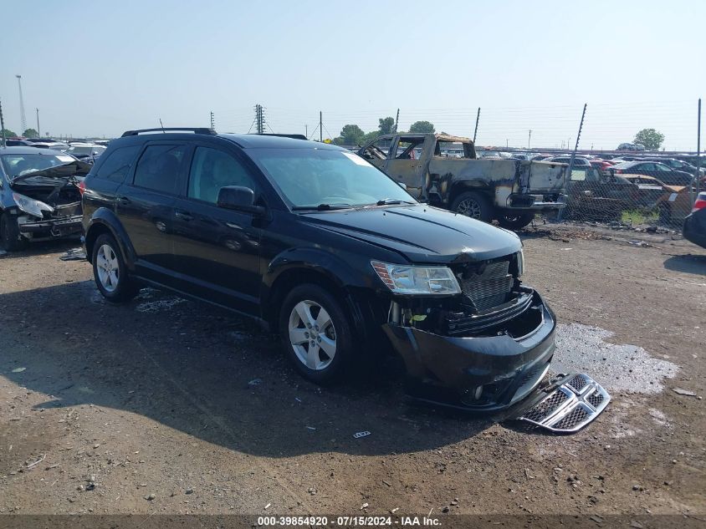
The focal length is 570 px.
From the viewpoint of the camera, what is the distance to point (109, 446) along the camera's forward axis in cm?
349

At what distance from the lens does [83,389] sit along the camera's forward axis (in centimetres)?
428

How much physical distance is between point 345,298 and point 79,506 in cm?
198

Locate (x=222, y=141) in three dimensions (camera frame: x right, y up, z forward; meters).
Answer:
(-1.16, 1.10, 5.12)

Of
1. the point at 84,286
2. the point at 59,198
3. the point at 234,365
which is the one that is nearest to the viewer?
the point at 234,365

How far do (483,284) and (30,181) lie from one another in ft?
27.5

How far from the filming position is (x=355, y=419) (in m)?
3.89

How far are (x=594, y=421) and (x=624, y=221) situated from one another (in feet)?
37.1

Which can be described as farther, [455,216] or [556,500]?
[455,216]

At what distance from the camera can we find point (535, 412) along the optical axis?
4.01 meters

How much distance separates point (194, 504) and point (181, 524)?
16 centimetres

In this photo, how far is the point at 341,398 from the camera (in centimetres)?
418

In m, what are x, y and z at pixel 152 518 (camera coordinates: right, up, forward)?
(-0.99, -1.26, 2.85)

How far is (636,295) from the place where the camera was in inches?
288

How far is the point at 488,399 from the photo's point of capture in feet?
12.5

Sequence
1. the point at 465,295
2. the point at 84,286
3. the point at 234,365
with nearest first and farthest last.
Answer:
1. the point at 465,295
2. the point at 234,365
3. the point at 84,286

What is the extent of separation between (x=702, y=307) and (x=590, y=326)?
5.93 feet

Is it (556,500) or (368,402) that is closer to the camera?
(556,500)

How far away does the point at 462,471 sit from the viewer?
3.29 metres

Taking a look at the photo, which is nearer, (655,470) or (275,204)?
(655,470)

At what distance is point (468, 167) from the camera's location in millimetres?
12225

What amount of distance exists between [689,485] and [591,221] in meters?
12.0

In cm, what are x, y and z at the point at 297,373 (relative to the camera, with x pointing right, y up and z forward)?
(-44, -87, 454)
